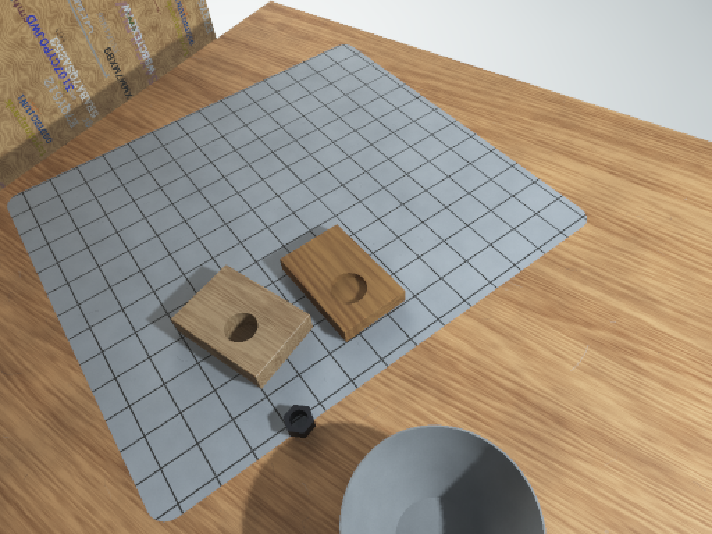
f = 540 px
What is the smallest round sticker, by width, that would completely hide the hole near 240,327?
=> 2.6 centimeters.
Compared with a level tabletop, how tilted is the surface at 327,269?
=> 0°.
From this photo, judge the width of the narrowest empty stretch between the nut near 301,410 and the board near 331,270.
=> 6.0 centimeters.
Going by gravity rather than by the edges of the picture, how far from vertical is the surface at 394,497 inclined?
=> 36°.
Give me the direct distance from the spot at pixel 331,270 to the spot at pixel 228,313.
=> 8.8 centimeters.
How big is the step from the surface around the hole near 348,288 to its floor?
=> 0.6 centimeters.
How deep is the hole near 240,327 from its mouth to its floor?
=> 1.8 centimeters.
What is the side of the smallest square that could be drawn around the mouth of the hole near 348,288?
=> 3.0 centimeters.
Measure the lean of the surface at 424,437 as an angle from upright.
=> 25°.
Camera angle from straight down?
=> 37°.
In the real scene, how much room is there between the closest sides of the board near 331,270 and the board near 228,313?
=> 1.2 centimeters.
